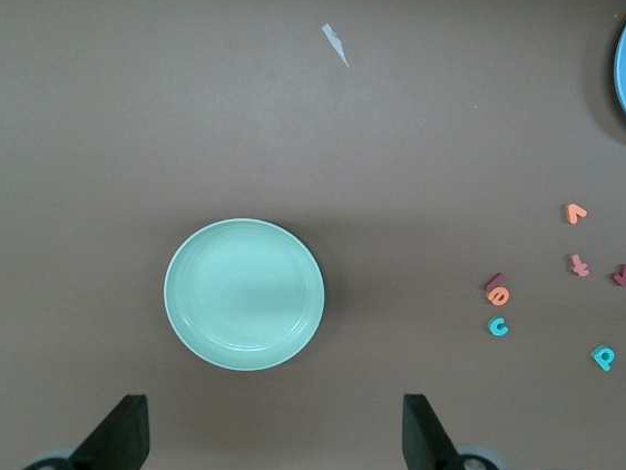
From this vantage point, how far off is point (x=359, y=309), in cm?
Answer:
56.3
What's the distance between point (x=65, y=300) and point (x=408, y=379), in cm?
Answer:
46.4
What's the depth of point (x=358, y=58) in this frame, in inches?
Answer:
19.9
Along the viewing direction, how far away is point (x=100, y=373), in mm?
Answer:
566
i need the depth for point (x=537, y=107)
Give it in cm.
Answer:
52.5
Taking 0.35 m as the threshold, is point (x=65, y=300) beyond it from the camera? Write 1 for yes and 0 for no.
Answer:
1
